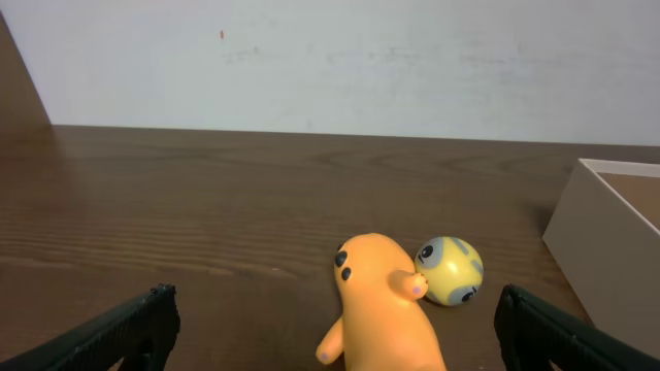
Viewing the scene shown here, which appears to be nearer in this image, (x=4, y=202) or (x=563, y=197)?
(x=563, y=197)

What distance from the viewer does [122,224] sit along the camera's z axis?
0.382 m

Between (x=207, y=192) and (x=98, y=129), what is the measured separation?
33.4 centimetres

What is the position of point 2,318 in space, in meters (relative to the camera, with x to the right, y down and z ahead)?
(-0.272, 0.110, 0.275)

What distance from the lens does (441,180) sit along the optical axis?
48.4 cm

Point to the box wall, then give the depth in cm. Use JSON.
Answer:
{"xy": [608, 242], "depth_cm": 27.3}

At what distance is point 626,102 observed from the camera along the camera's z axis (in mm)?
573

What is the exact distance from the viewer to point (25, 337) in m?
0.261

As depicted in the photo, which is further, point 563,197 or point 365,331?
point 563,197

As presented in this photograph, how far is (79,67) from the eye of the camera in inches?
22.32

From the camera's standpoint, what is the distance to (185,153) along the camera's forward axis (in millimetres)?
539

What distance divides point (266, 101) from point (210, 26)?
144mm

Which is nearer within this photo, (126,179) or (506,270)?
(506,270)

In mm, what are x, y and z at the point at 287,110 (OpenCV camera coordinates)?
(-82, -135, 601)

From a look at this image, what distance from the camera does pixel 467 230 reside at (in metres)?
0.389

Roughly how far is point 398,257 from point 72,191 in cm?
43.4

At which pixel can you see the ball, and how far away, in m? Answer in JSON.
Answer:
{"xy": [450, 270], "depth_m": 0.269}

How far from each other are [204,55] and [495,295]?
54.1cm

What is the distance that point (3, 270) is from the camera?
31.9 centimetres
